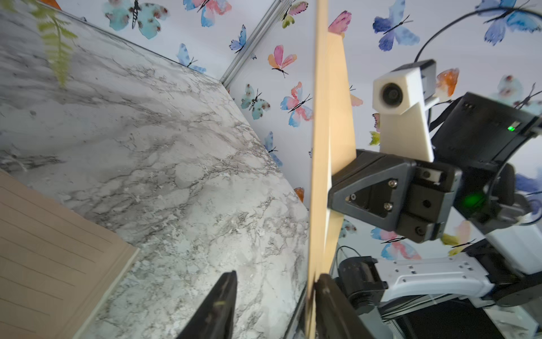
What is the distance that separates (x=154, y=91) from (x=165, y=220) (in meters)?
0.31

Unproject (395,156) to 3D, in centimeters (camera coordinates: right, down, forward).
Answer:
(10.1, -1.3, 15.7)

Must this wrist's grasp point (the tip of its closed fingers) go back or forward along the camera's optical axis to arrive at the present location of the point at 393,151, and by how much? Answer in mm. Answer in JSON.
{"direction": "forward", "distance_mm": 79}

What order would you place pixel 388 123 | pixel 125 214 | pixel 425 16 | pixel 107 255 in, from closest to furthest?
pixel 388 123 < pixel 107 255 < pixel 125 214 < pixel 425 16

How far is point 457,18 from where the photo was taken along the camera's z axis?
51.3 centimetres

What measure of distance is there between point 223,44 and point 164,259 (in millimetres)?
695

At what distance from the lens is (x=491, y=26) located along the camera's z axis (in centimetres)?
48.7

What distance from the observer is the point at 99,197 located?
9.78 inches

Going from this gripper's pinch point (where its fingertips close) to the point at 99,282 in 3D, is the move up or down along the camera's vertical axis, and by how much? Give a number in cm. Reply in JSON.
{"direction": "down", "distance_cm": 6.1}

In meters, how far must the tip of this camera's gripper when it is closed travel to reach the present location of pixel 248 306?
0.28

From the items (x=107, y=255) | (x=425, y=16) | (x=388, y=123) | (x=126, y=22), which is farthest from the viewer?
(x=425, y=16)

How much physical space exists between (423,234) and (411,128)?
82mm

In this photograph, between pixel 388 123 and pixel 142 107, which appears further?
pixel 142 107

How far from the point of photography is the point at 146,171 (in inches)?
12.54

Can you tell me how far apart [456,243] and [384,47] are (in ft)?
1.97

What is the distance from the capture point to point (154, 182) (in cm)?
31.8

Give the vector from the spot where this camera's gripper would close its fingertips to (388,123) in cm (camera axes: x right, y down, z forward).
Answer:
(10.0, -9.1, 7.2)

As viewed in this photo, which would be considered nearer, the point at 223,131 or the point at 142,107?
the point at 142,107

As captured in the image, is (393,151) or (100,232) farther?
(100,232)

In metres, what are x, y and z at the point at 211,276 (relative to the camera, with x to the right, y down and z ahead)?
(-0.099, 0.154, 0.301)

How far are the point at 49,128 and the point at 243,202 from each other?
1.081 feet

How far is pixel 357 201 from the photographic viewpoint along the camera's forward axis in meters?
0.16

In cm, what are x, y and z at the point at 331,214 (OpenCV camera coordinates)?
(4.4, 3.0, 14.5)

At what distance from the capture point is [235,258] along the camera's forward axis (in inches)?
13.97

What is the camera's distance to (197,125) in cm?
49.7

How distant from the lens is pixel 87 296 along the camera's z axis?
0.635 feet

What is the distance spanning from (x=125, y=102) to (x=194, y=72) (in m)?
0.35
